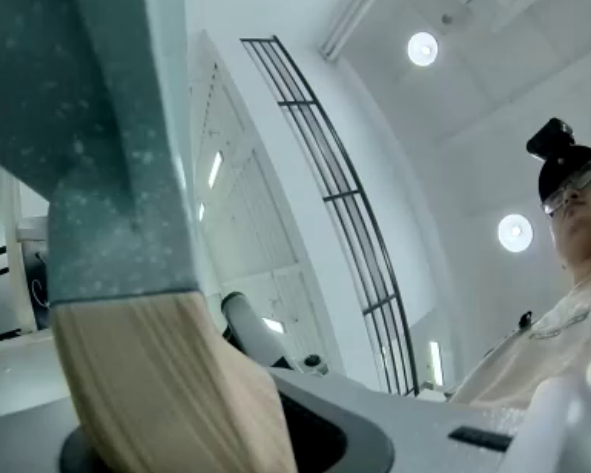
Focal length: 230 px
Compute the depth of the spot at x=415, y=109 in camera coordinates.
Relative to the camera, the spot at x=415, y=109 sits at a depth of 371 cm.
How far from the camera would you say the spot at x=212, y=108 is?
The distance from the camera to the spot at x=212, y=108 is 412 cm.
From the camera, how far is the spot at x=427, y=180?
Seen from the camera, the spot at x=427, y=180 lies at a depth of 383 cm.
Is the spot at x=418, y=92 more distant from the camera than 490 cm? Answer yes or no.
no
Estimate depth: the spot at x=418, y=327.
The camera sees the spot at x=418, y=327 at a depth of 344 cm.
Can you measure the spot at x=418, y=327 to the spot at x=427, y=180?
Between the spot at x=418, y=327 and the spot at x=427, y=180, the distance is 234 cm.
